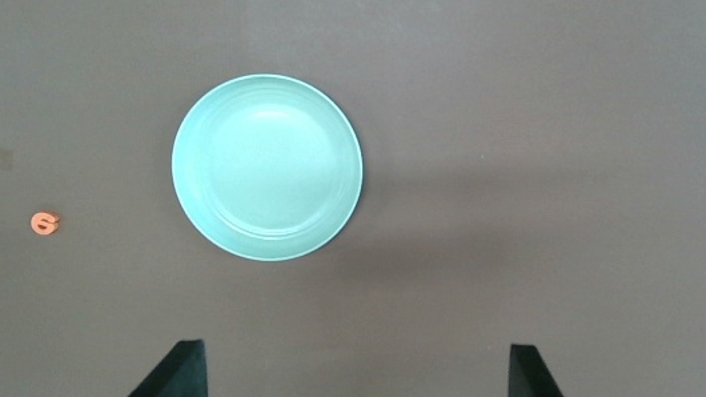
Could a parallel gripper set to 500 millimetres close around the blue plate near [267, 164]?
Yes.
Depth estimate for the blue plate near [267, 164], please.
Looks like 558 millimetres.
